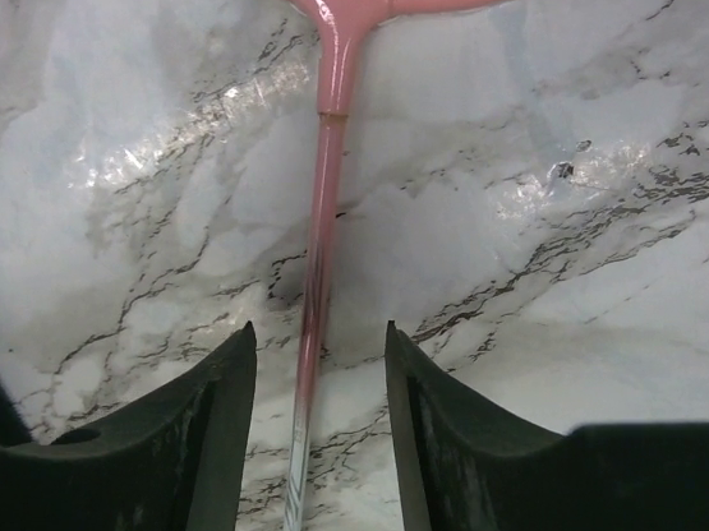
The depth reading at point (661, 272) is 14.8 centimeters.
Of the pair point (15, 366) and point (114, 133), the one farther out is point (15, 366).
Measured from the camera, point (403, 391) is 11.4 centimeters away.
